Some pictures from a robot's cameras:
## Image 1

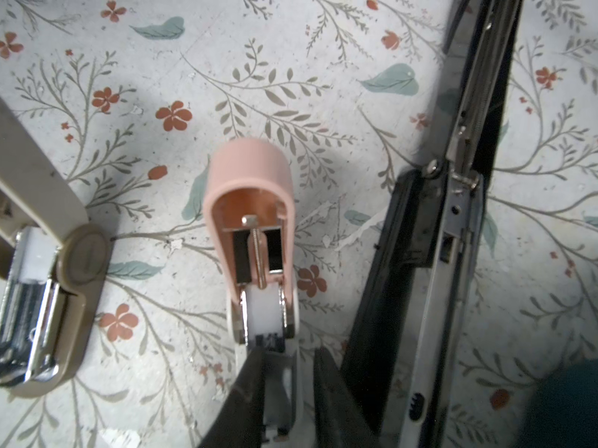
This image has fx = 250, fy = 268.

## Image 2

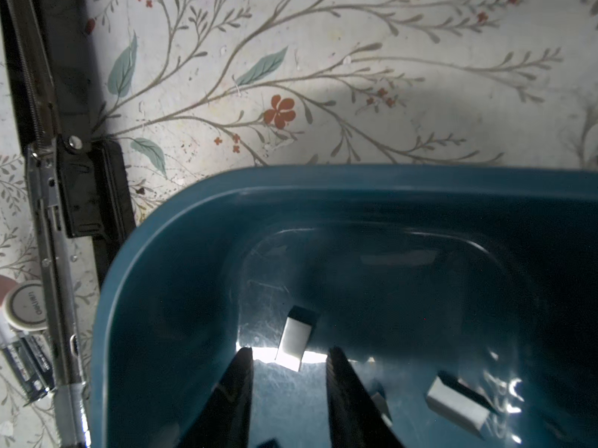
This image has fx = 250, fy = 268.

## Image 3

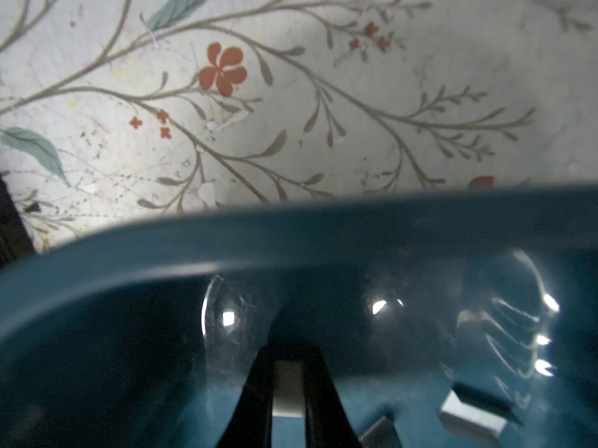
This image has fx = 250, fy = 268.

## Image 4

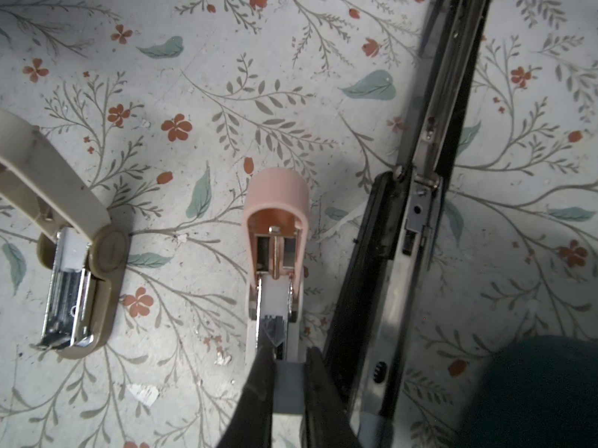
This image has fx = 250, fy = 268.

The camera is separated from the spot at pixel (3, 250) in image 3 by 8.8cm.
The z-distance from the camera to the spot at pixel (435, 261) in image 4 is 14.9cm.
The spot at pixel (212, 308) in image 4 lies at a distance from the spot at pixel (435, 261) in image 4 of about 12.9cm.
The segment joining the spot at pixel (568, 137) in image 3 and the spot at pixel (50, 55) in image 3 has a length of 17.5cm.
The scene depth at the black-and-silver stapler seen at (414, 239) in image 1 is 11.3cm.
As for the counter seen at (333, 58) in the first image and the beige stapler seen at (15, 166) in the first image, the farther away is the counter.
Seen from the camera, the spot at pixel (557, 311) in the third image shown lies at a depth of 9.1cm.
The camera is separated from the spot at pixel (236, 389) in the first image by 7.2cm.
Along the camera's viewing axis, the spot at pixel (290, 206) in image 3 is 8.8cm out.
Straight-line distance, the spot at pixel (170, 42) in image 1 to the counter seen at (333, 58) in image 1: 9.0cm.
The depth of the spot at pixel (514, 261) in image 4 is 15.2cm.
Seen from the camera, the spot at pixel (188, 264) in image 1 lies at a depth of 11.8cm.
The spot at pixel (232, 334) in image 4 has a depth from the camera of 13.8cm.
